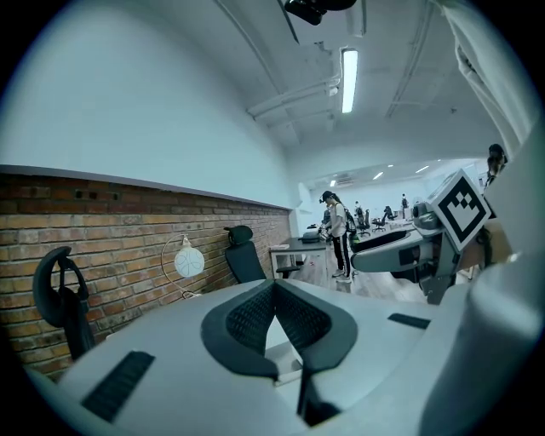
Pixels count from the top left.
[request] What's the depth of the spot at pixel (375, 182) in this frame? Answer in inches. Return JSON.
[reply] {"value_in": 178.4}
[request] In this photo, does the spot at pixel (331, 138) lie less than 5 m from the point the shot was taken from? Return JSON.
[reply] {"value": true}
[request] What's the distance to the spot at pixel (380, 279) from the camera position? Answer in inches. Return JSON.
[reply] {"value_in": 65.1}
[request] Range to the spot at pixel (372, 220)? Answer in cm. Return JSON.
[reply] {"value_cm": 480.8}
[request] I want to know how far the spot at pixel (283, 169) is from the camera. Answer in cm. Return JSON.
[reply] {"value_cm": 280.1}
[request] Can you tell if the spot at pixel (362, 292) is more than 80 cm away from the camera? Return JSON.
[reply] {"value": true}
